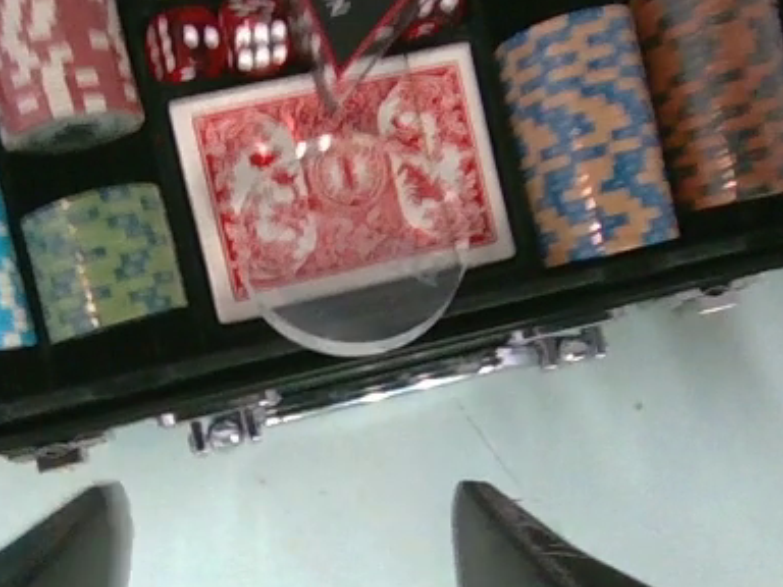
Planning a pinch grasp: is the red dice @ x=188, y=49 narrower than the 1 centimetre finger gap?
No.

